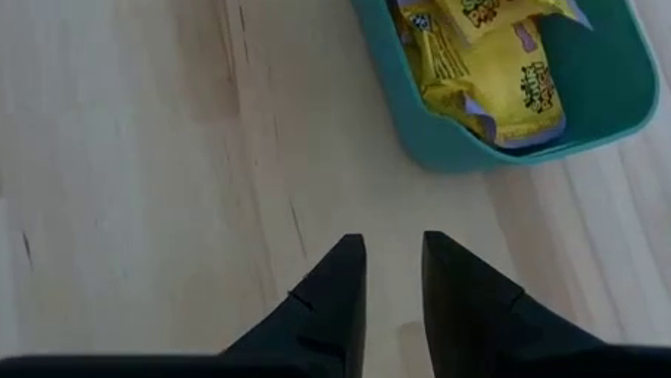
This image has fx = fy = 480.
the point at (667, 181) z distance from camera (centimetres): 26.8
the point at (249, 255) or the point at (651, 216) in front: point at (249, 255)
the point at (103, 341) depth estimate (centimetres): 17.7
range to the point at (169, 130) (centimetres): 19.8
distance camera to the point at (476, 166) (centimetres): 19.4
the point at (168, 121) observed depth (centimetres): 19.9
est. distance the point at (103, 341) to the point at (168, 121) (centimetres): 8.8
